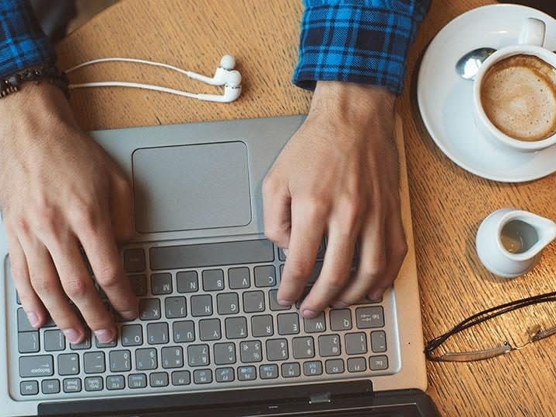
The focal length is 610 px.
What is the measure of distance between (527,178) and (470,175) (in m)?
0.05

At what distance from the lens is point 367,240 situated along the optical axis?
0.55 meters

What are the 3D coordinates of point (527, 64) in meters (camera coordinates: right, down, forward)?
(0.23, -0.14, 0.56)

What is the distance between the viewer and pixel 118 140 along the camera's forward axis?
0.60 meters

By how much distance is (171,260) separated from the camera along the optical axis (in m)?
0.58

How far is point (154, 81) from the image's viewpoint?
623mm

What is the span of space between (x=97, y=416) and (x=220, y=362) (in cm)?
12

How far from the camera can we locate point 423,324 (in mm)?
585

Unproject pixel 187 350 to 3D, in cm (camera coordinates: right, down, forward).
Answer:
(-8, 13, 57)

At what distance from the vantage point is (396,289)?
57 centimetres

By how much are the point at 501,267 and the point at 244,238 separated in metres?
0.24

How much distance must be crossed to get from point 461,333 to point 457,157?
0.56 feet

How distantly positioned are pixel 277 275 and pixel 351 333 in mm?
88

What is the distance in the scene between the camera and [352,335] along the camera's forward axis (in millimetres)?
568

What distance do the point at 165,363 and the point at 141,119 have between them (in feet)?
0.79

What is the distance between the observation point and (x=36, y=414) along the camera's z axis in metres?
0.57

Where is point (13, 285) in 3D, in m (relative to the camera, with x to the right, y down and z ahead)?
(-0.25, 0.07, 0.59)

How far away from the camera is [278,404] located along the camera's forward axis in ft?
1.80
